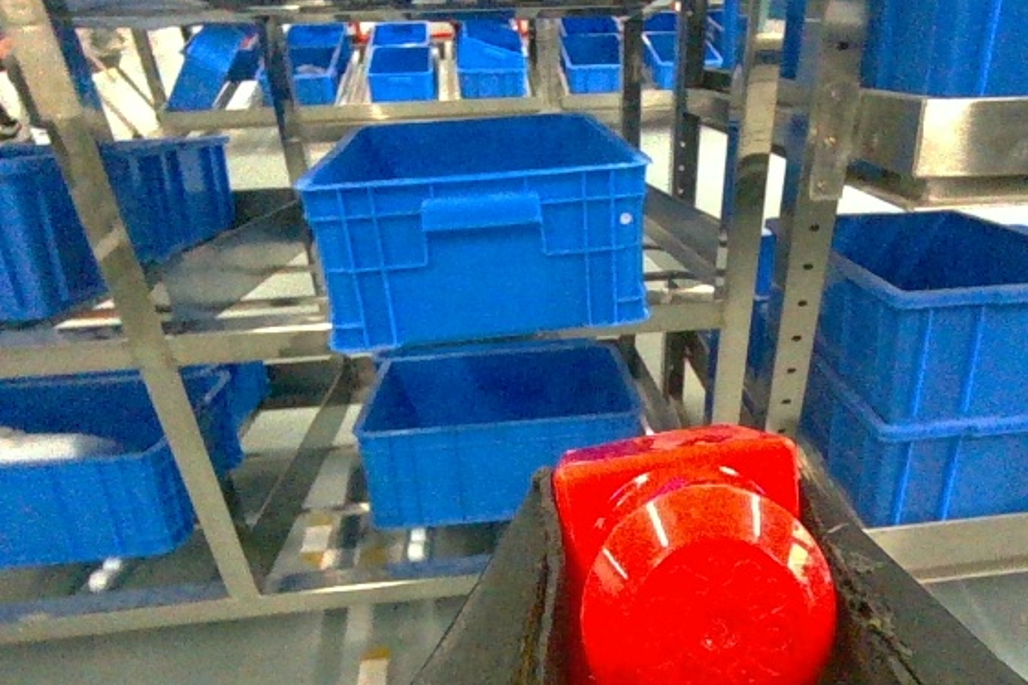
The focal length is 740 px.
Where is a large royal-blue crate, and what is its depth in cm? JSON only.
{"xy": [957, 314], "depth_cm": 85.6}
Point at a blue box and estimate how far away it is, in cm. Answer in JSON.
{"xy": [924, 471], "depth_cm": 95.2}
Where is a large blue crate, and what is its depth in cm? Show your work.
Location: (487, 226)
Opposite edges: (318, 243), (642, 210)
Span in pixels = √((642 − 318)² + (243 − 210)²) = 326 px
Physical span ≈ 30.0 cm
Depth = focal length × physical span ÷ span in pixels = 740 × 30.0 ÷ 326 = 68.1 cm
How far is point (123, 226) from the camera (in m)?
0.743
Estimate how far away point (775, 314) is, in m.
0.945
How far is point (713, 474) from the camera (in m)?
0.083
